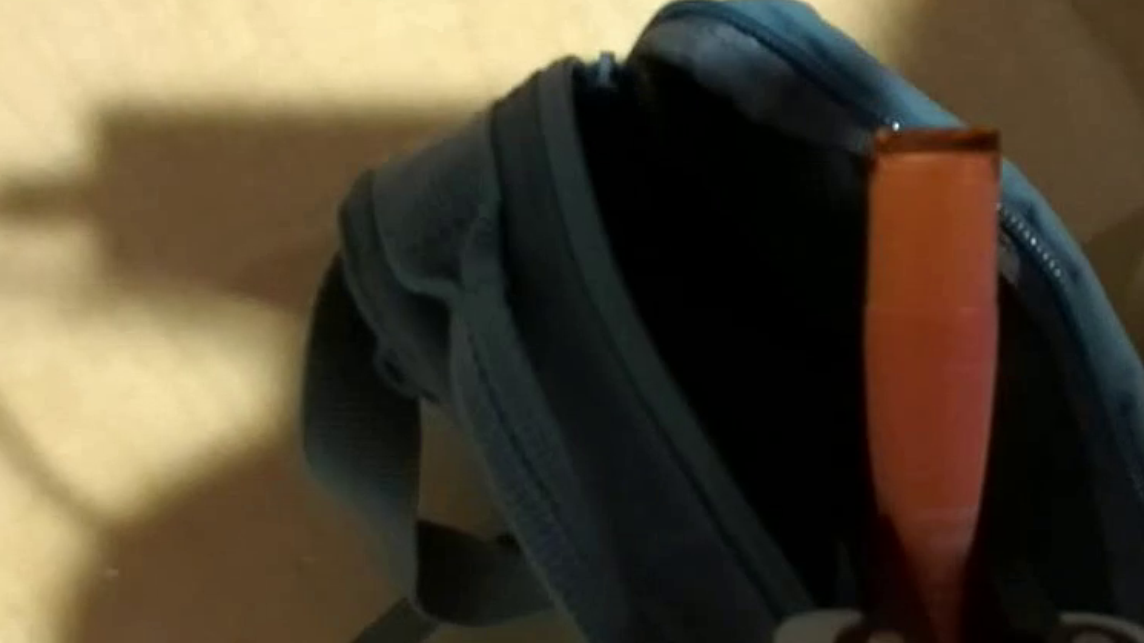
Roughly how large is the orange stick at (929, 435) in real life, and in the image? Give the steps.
Actual size: about 6.4 cm
Edge pixels: (928, 625), (933, 129)
Size in the image = sqrt((933 - 928)^2 + (625 - 129)^2) = 496 px
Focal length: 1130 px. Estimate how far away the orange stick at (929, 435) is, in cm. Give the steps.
Distance from the camera = focal length * actual size / size in the image = 1130 * 6.4 / 496 = 14.6 cm
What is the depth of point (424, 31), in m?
0.306
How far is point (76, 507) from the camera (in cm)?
32.2
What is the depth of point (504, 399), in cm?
18.1
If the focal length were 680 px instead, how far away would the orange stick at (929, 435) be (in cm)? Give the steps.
Distance from the camera = focal length * actual size / size in the image = 680 * 6.4 / 496 = 8.8 cm
